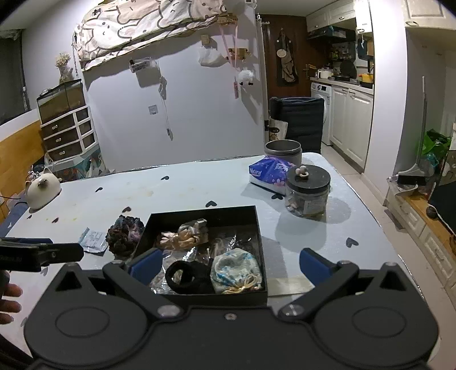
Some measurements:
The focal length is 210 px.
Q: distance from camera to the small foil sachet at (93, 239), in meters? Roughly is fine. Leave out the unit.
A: 0.42
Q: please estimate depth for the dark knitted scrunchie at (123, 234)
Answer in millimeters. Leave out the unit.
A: 381
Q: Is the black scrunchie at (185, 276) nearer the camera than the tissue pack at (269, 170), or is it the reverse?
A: black scrunchie
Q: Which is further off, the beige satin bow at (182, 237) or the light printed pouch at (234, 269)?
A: beige satin bow
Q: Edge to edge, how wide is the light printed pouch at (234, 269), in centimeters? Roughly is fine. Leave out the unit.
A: 7
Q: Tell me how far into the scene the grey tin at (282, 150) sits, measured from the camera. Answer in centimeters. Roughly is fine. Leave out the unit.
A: 63
